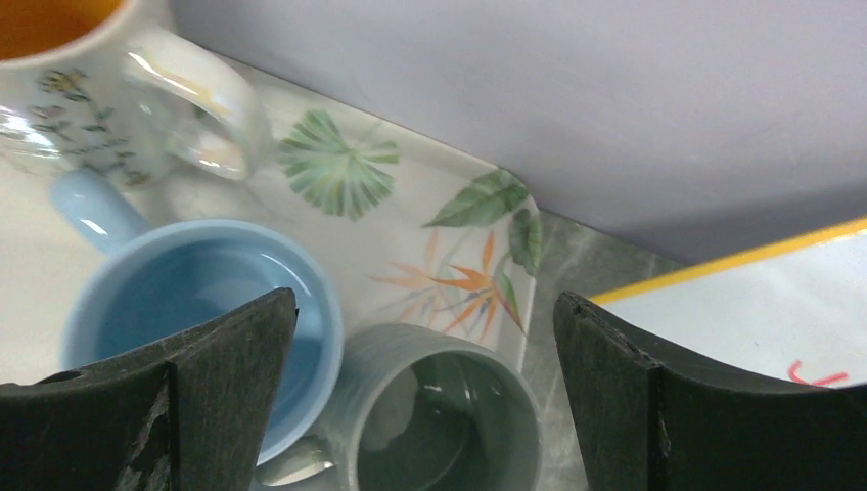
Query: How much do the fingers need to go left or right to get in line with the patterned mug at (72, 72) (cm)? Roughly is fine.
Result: 10 cm to the left
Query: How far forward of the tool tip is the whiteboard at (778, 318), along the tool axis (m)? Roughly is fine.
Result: 0.04 m
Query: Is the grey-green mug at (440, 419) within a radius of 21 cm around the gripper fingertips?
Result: yes
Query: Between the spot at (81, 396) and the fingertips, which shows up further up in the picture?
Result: the fingertips
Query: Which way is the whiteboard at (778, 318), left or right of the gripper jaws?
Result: right
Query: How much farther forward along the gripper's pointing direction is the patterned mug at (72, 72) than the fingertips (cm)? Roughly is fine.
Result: 4 cm
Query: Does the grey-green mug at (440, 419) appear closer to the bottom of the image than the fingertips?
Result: yes
